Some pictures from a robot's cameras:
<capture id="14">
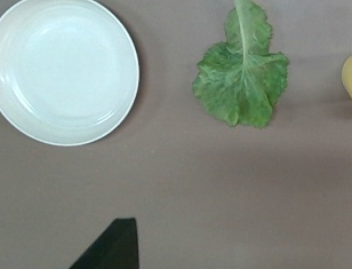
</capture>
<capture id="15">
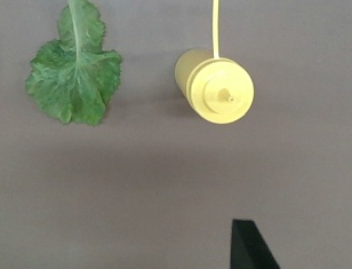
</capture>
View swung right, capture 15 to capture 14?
no
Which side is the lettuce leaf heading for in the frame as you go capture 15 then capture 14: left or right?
right
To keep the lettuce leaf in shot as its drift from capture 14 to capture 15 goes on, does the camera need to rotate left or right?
left
